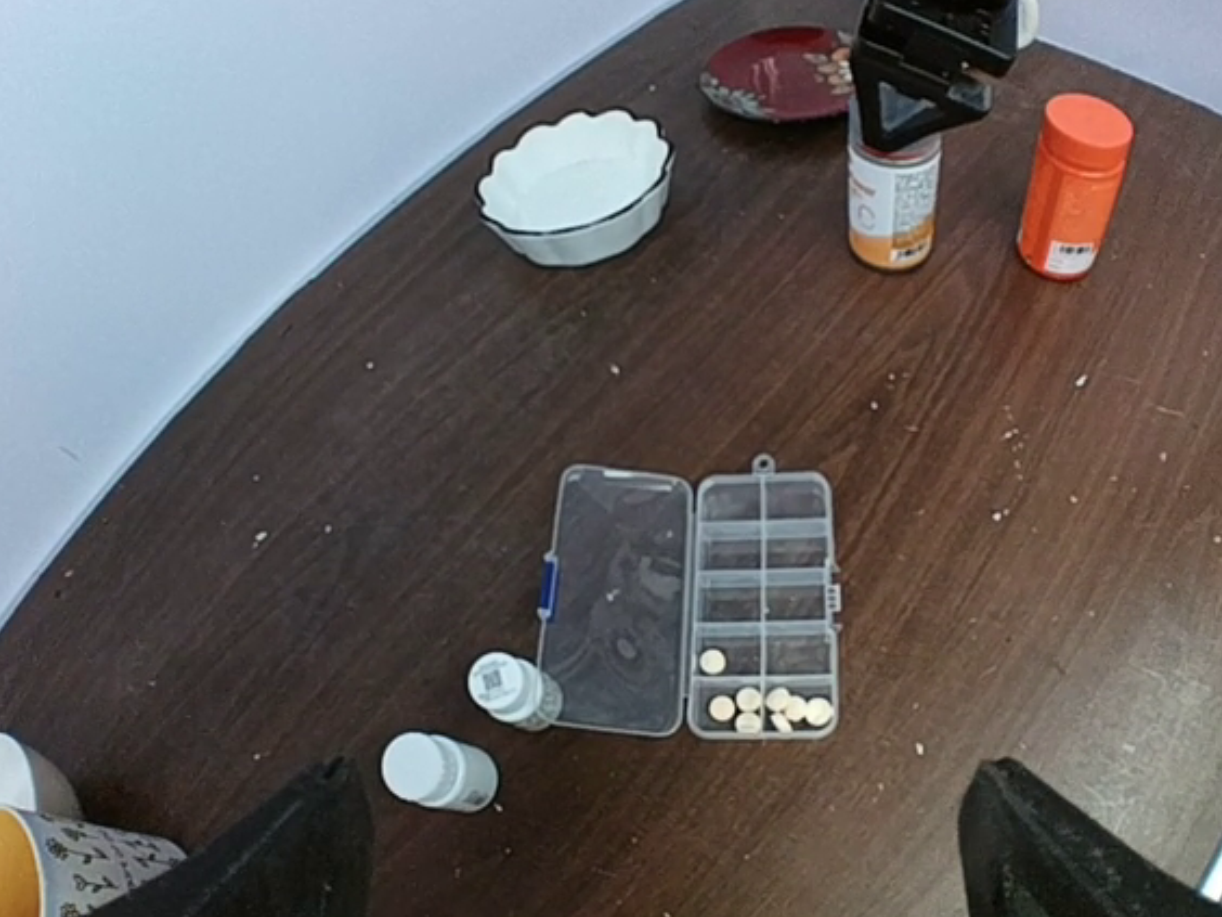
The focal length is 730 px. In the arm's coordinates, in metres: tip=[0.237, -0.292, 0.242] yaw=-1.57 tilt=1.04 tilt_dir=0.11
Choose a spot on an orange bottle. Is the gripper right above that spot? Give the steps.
Orange bottle: at (1086, 135)
Spot straight below the gripper: (764, 855)
Gap right in the image ≈ 0.207 m
Gap up in the image ≈ 0.306 m
Image right, in the arm's axes = (cos(yaw), sin(yaw)) = (cos(-1.57), sin(-1.57)) = (0.001, -1.000)
Image up, in the arm's axes = (-sin(yaw), cos(yaw)) = (1.000, 0.001)
Move = gap right × image right + gap up × image up = 0.207 × (0.001, -1.000) + 0.306 × (1.000, 0.001) = (0.306, -0.207) m
Target = tip + move = (0.237, -0.292) + (0.306, -0.207) = (0.543, -0.499) m
Distance to move = √(0.306² + (-0.207)²) = 0.369 m
Lined up (within 0.02 m)? 0.369 ≥ 0.02, so no
